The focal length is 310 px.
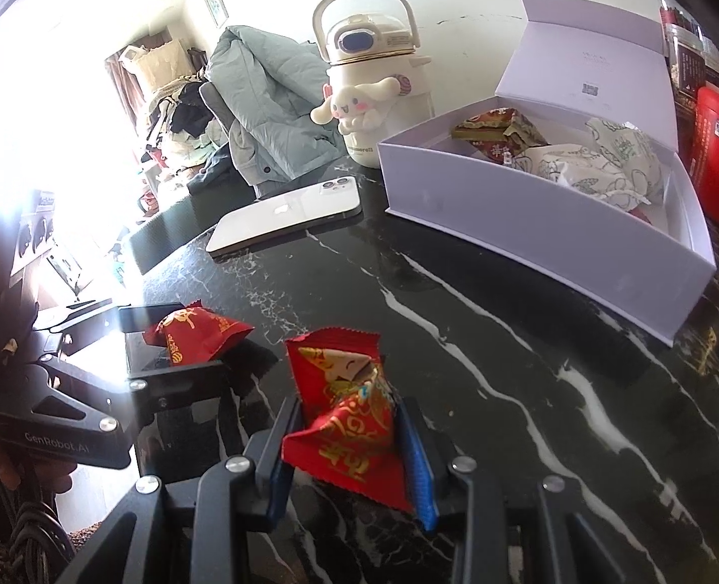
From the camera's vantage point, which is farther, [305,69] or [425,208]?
[305,69]

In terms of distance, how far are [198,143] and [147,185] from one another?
3.740 ft

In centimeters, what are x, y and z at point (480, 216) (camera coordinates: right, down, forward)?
(7.5, -4.8, 17.8)

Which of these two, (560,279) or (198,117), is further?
(198,117)

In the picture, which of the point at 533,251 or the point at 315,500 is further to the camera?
the point at 533,251

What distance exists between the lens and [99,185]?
2.446 meters

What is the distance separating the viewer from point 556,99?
0.799 ft

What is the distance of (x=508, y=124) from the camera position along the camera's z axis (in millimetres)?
219

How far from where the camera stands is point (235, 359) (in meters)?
0.171

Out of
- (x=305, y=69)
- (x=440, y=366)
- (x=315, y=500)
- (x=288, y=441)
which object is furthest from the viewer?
(x=305, y=69)

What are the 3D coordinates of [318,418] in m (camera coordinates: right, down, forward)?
(-0.014, 0.043, 0.098)

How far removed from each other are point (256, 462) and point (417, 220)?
0.630ft

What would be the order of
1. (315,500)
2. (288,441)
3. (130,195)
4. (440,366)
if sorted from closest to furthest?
(288,441), (315,500), (440,366), (130,195)

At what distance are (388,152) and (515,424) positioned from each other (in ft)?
0.593

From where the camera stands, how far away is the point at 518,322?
147mm

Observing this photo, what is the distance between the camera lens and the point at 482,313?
15.6 centimetres

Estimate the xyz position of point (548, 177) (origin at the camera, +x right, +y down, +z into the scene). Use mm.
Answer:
(137, -87, 184)

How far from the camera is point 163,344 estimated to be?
0.544 feet

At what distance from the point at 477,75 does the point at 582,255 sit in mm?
684

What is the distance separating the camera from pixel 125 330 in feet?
0.539

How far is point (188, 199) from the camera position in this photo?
88.8cm

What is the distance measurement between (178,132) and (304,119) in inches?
63.05

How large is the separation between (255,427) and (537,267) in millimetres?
183
